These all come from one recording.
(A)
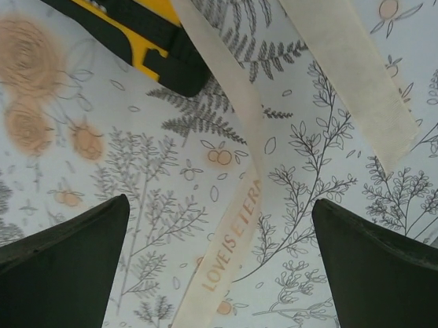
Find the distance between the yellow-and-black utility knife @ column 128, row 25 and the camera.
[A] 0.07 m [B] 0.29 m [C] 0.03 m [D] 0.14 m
D
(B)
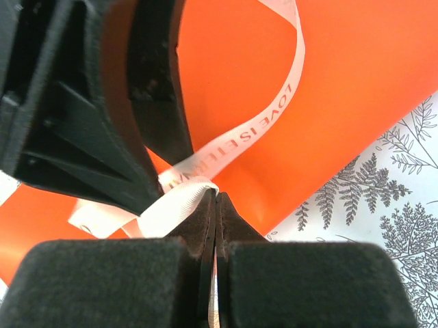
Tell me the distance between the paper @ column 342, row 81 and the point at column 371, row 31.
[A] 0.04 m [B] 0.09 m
A
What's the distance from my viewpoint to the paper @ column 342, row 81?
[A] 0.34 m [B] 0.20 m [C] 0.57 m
B
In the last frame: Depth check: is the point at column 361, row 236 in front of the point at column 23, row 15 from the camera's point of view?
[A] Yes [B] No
B
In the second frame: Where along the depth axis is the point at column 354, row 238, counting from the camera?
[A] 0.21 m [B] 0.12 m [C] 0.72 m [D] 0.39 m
A
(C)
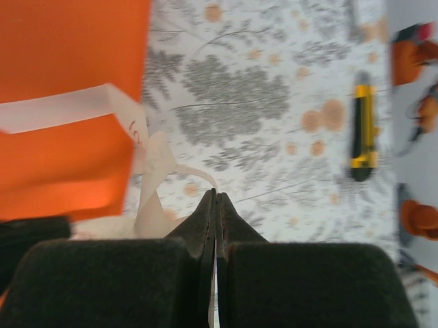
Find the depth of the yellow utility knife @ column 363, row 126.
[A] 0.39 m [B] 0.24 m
A
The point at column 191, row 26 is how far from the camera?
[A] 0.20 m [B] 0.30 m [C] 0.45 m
B
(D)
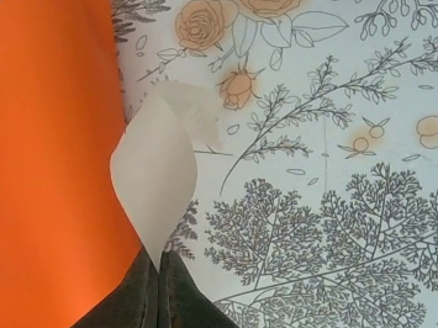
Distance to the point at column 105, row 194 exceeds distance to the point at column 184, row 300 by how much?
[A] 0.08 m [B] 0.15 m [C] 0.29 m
B
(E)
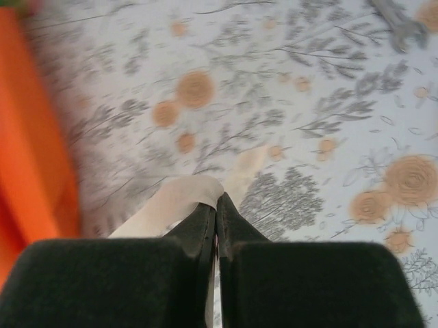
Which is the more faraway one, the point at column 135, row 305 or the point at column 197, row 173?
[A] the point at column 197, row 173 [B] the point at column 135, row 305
A
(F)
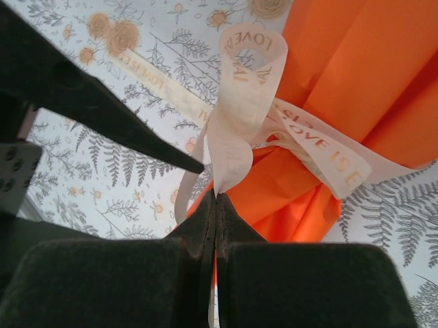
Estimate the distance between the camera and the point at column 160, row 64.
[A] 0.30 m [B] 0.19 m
A
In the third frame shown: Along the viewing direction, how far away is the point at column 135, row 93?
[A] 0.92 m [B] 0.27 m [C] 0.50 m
B
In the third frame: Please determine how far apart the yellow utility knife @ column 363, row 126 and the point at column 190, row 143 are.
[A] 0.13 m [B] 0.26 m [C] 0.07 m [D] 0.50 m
B
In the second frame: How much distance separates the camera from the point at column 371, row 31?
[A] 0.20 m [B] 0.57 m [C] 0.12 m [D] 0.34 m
A
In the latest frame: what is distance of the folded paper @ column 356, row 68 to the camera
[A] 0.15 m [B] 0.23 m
A
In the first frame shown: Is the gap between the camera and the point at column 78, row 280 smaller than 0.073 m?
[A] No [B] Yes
A
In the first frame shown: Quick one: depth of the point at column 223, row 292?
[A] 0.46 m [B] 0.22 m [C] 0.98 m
B
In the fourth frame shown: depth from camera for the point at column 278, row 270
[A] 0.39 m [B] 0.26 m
B
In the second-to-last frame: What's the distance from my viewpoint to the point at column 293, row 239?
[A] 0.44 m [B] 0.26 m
B
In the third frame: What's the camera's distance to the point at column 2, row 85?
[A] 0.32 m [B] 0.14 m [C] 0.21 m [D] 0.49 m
C
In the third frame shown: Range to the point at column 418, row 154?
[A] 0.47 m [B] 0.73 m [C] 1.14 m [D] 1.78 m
A
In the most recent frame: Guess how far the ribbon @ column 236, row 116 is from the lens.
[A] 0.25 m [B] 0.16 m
B
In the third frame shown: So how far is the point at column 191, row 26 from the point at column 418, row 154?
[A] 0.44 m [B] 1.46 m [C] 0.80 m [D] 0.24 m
A
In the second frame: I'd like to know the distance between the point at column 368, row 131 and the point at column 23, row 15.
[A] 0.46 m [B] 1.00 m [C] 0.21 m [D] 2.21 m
C
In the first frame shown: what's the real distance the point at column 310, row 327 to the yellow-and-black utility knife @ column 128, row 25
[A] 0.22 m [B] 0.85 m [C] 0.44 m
A
